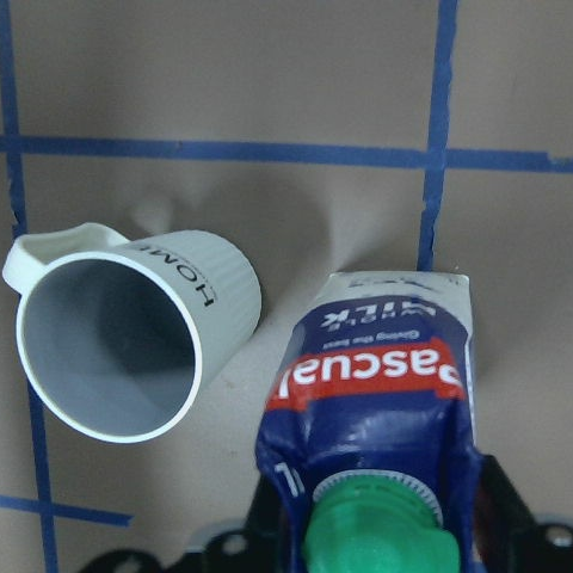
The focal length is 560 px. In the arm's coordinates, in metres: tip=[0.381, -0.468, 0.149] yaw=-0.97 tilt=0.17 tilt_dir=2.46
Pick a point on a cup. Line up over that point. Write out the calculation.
Cup: at (129, 322)
Where the gripper would land: (403, 346)
Error right in the picture ≈ -0.147 m
Error up in the picture ≈ 0.017 m
Picture right, in the arm's axes = (cos(yaw), sin(yaw)) = (cos(-0.97), sin(-0.97)) = (0.565, -0.825)
Picture up, in the arm's axes = (-sin(yaw), cos(yaw)) = (0.825, 0.565)
Move = error right · picture right + error up · picture up = -0.147 · (0.565, -0.825) + 0.017 · (0.825, 0.565) = (-0.069, 0.131) m
Target = tip + move = (0.381, -0.468) + (-0.069, 0.131) = (0.312, -0.337) m
Distance to move = √((-0.069)² + 0.131²) = 0.148 m
Lined up to begin with (within 0.02 m)? 0.148 ≥ 0.02, so no
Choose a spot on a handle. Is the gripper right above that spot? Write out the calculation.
Handle: at (31, 251)
Where the gripper would land: (403, 346)
Error right in the picture ≈ -0.158 m
Error up in the picture ≈ 0.062 m
Picture right, in the arm's axes = (cos(yaw), sin(yaw)) = (cos(-0.97), sin(-0.97)) = (0.565, -0.825)
Picture up, in the arm's axes = (-sin(yaw), cos(yaw)) = (0.825, 0.565)
Move = error right · picture right + error up · picture up = -0.158 · (0.565, -0.825) + 0.062 · (0.825, 0.565) = (-0.038, 0.165) m
Target = tip + move = (0.381, -0.468) + (-0.038, 0.165) = (0.343, -0.303) m
Distance to move = √((-0.038)² + 0.165²) = 0.169 m
Lined up (within 0.02 m)? 0.169 ≥ 0.02, so no
